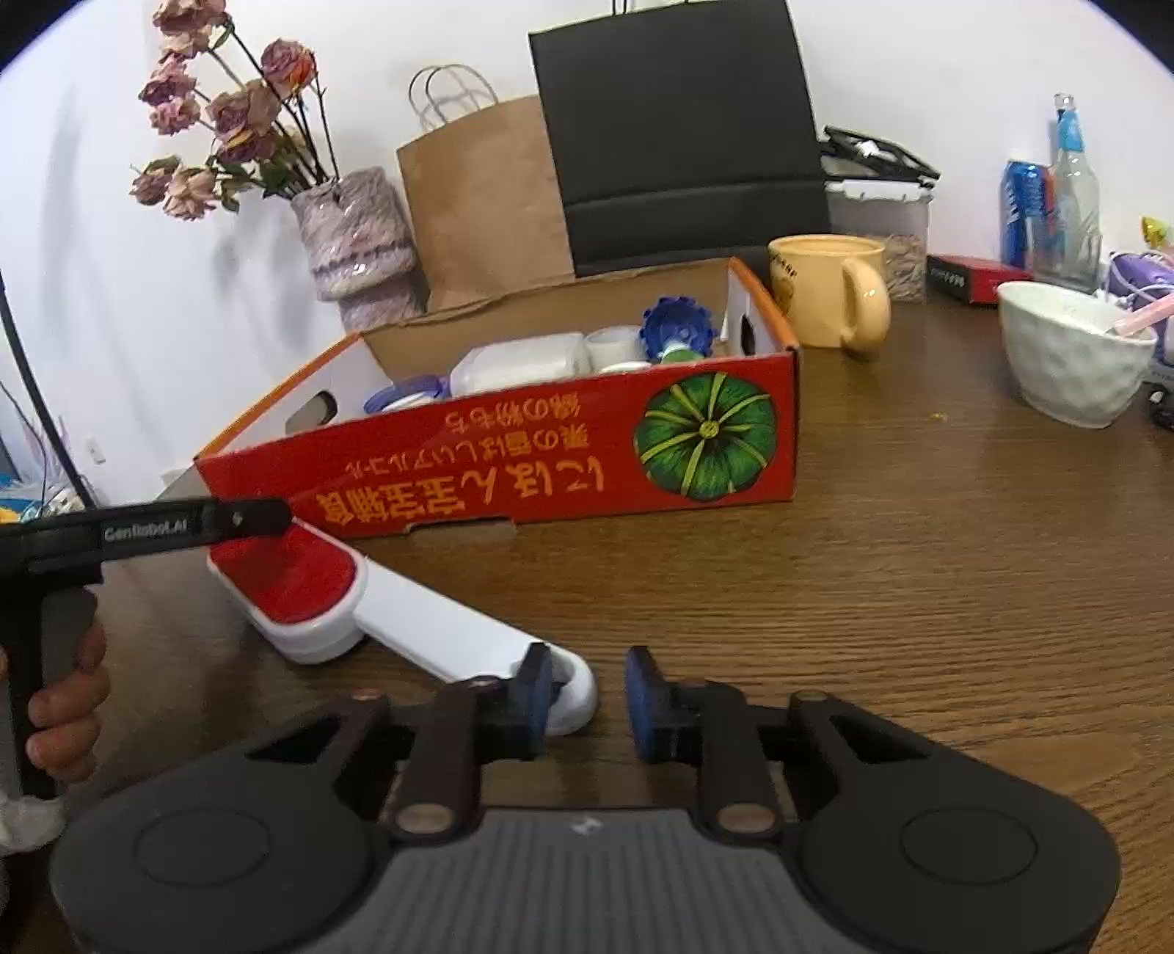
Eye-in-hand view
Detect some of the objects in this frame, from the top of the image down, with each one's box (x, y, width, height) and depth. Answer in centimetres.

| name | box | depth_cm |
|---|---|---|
| black bag | [531, 0, 298, 278] | 39.9 |
| brown paper bag | [398, 97, 175, 215] | 51.7 |
| flower vase | [291, 167, 133, 165] | 53.3 |
| clear plastic container | [827, 180, 106, 122] | 39.7 |
| yellow mug | [768, 235, 124, 119] | 34.2 |
| red cardboard box | [927, 255, 106, 50] | 40.9 |
| red cardboard box | [196, 259, 603, 279] | 21.5 |
| blue plastic lid | [641, 296, 74, 65] | 35.8 |
| blue plastic lid | [364, 374, 84, 41] | 43.7 |
| white and red brush | [208, 521, 389, 214] | 20.5 |

